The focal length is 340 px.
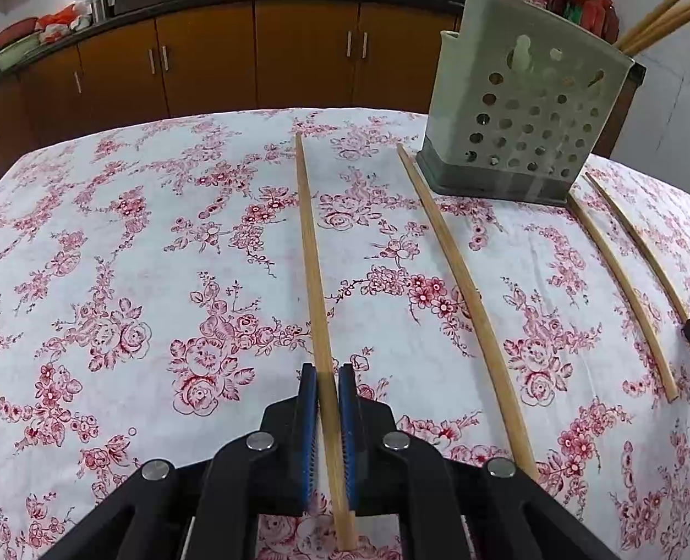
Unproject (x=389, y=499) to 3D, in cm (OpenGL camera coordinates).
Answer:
(1.1, -5.0, -6.5)

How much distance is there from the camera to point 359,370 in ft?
0.437

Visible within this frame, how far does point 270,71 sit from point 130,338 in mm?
1283

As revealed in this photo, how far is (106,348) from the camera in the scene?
125 mm

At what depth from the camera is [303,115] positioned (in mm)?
283

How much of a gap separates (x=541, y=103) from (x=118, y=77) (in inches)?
58.02

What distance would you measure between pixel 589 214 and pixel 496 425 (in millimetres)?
228

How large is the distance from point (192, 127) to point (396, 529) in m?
0.318

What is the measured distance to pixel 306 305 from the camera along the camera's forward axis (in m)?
0.151

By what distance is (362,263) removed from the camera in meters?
0.172

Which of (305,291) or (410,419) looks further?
(305,291)

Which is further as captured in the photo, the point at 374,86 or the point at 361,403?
the point at 374,86

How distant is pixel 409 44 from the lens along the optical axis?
1.057m

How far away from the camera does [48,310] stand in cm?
13.2

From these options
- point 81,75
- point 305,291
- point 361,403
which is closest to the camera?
point 361,403

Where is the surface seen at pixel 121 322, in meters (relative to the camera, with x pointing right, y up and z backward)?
(-0.106, -0.020, -0.135)

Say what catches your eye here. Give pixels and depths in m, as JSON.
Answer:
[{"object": "tabletop", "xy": [109, 264], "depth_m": 0.157}]

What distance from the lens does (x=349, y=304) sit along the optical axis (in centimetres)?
15.4
